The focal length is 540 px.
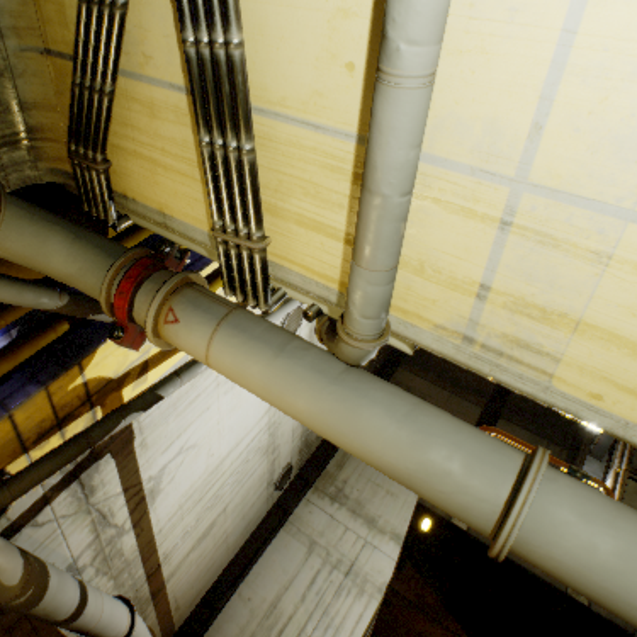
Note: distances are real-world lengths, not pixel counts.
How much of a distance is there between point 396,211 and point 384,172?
0.23 metres

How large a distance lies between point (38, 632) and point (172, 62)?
8.41 metres

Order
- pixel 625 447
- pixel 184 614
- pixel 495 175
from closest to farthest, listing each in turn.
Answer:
pixel 495 175 → pixel 625 447 → pixel 184 614

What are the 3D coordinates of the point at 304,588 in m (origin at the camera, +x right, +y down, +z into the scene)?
(-0.46, 6.47, 14.18)

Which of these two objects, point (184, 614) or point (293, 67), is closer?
point (293, 67)

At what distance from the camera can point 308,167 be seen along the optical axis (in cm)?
310

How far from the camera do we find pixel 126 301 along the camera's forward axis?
3.93m

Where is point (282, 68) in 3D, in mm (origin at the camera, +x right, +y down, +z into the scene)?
(-196, -1353, 2803)

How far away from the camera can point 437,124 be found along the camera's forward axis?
2.57 m

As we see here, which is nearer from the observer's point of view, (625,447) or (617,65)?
(617,65)

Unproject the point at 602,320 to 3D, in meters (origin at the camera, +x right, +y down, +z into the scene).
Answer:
(1.28, -0.02, 2.75)

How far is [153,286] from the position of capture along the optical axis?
396 cm

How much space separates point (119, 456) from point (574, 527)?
6.44 metres

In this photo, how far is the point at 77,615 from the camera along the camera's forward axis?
246 inches

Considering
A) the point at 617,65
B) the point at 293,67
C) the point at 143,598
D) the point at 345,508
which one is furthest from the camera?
the point at 345,508

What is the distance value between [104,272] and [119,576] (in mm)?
7308

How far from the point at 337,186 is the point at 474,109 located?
0.87 metres

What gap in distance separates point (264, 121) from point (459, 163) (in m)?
1.15

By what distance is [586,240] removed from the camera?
2.56 meters

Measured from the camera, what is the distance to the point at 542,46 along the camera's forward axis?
7.14 feet

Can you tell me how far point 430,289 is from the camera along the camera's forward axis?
124 inches

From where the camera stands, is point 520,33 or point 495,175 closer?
point 520,33

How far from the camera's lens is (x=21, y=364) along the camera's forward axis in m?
6.01
